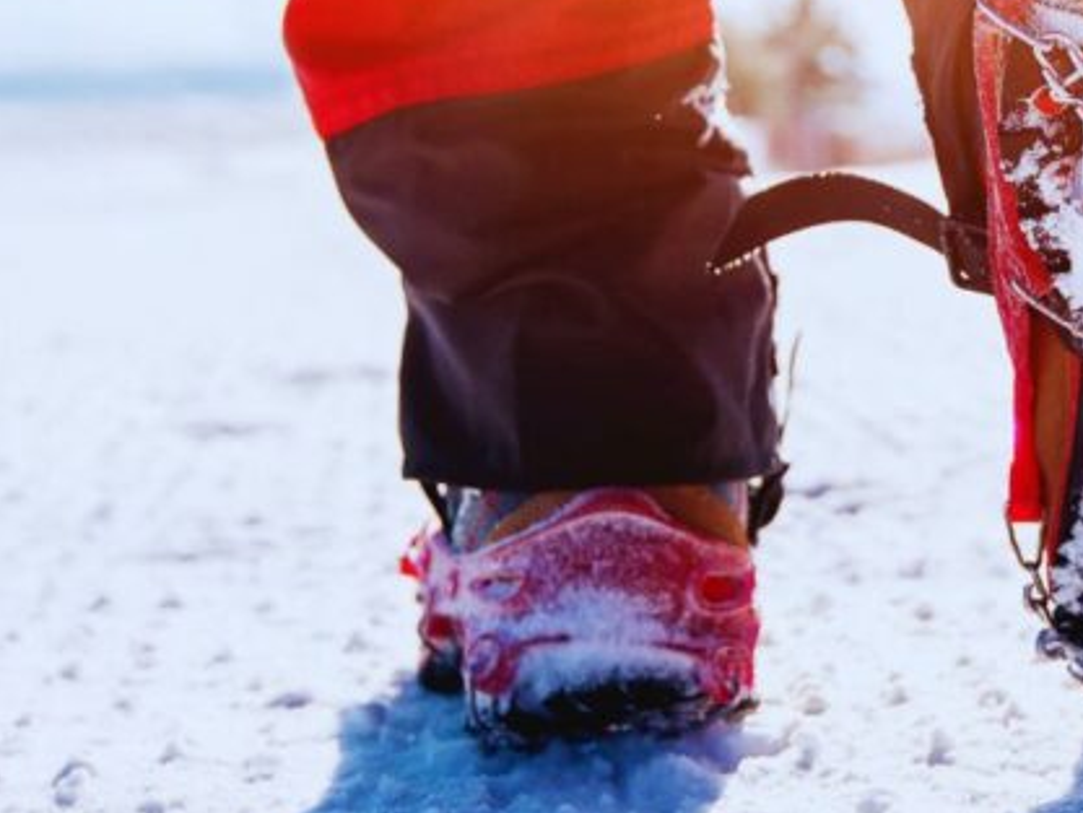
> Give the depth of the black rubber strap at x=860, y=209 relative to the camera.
98.0 cm
